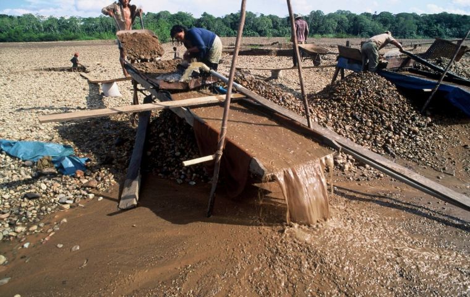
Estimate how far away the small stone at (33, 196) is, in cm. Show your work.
Edges: (24, 196), (40, 196)
Actual span ≈ 22.8 cm
Apparent span = 40 − 24 = 16 px
Focal length ≈ 270 px
Depth = focal length × actual span ÷ apparent span = 270 × 22.8 ÷ 16 = 384.8 cm
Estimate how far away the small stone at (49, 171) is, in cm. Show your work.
Edges: (41, 172), (57, 172)
Actual span ≈ 24.1 cm
Apparent span = 57 − 41 = 16 px
Depth = focal length × actual span ÷ apparent span = 270 × 24.1 ÷ 16 = 406.7 cm
